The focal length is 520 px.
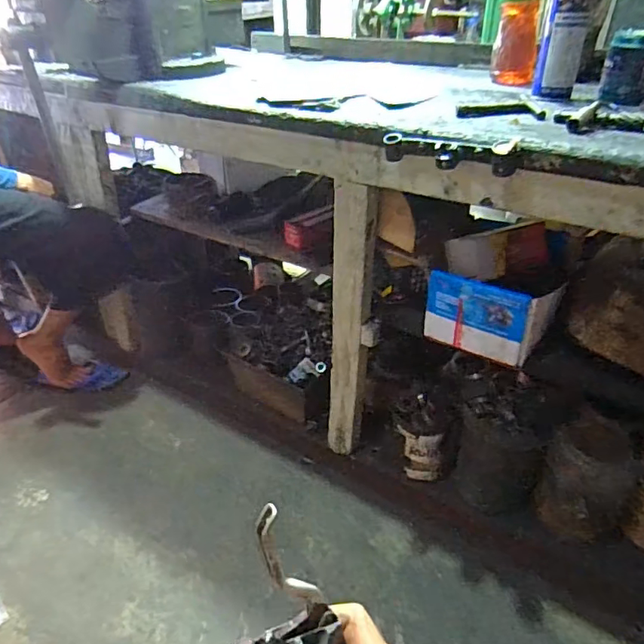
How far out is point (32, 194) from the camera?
1.254 m

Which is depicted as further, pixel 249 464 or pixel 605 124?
pixel 249 464

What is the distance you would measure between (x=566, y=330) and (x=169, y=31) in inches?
39.54

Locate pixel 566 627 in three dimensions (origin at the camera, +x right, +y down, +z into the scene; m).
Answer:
(0.455, 0.568, 0.959)

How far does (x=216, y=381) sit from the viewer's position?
1.454m

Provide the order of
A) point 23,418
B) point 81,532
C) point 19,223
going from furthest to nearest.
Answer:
point 23,418 > point 19,223 > point 81,532

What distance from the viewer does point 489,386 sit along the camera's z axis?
1050mm

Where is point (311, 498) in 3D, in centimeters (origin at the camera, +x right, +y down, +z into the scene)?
(-2.5, 39.6, 116.0)

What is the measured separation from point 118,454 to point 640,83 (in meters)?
1.312

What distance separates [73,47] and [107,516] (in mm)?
975

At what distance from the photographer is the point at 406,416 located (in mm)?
1061

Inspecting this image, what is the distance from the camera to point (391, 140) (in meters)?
0.753

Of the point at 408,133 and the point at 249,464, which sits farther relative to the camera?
the point at 249,464

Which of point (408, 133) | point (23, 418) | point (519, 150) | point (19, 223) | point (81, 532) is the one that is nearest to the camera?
point (519, 150)

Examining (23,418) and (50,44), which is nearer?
(50,44)

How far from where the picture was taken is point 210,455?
4.155ft

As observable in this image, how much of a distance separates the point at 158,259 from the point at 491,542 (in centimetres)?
111.6

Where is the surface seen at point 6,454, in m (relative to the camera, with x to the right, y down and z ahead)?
(-0.793, 0.333, 1.295)

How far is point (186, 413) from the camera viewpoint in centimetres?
138.5

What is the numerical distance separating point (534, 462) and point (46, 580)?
1009 mm

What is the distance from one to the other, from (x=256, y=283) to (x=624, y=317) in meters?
1.142

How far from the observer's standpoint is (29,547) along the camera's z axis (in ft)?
3.560

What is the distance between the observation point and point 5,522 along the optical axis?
114.5 centimetres
